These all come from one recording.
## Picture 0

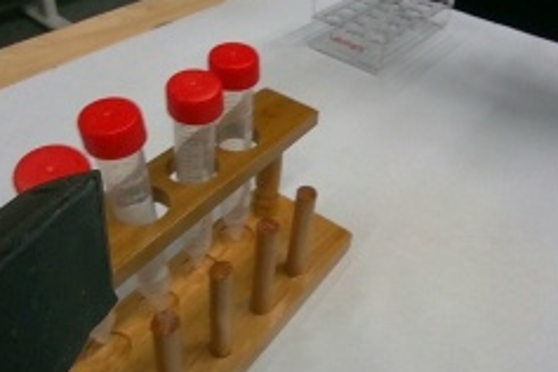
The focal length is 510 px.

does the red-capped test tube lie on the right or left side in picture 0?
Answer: left
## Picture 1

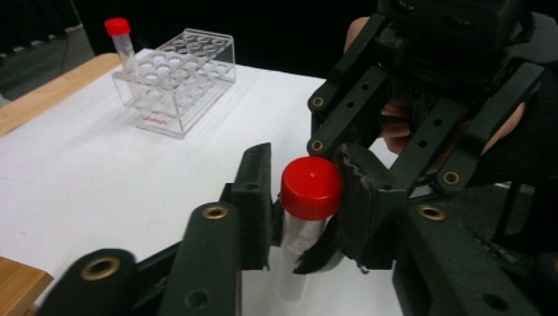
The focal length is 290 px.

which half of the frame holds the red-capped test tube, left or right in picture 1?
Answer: left
